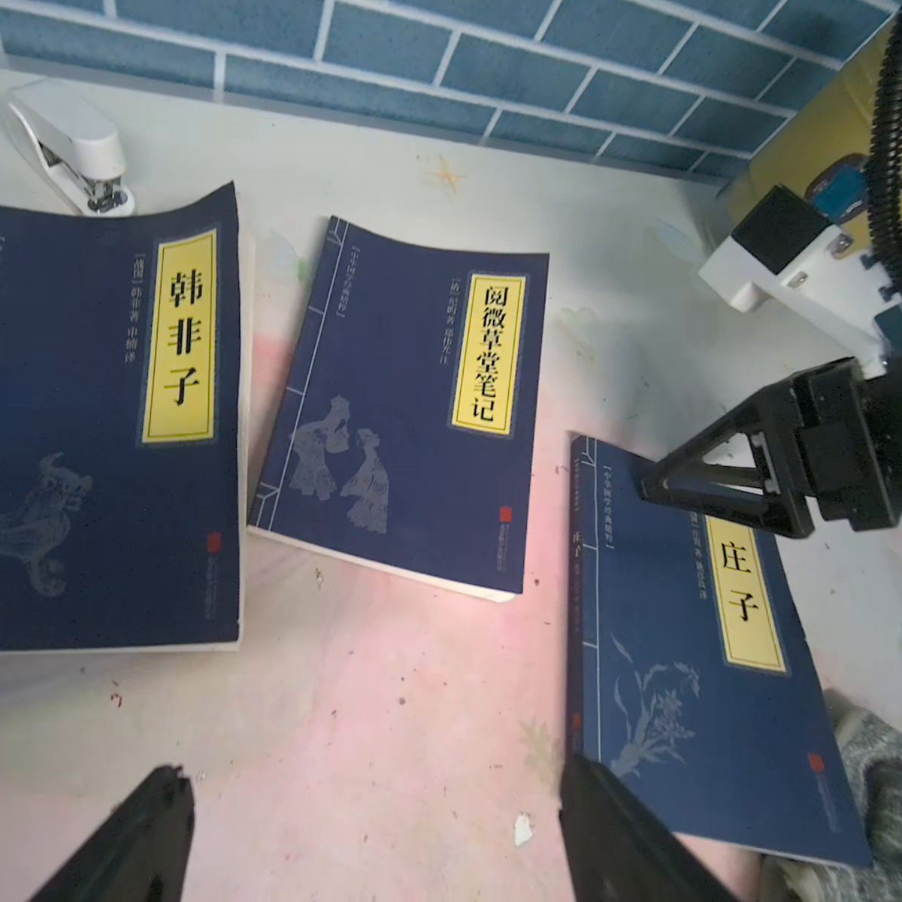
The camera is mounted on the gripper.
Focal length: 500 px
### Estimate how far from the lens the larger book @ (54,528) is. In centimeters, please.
It's 18.9 cm away.

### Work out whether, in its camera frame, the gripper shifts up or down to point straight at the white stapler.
Go up.

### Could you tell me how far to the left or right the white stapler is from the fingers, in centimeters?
I'd say 13.2 cm to the left.

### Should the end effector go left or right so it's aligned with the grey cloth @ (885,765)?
Right, judging by the image.

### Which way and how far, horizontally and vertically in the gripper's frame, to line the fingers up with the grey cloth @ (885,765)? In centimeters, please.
Move the gripper 28.2 cm to the right and 16.7 cm down.

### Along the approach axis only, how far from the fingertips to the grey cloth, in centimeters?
Around 12.0 cm to go.

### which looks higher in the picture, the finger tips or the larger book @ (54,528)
In the picture, the larger book @ (54,528) appears higher than the finger tips.

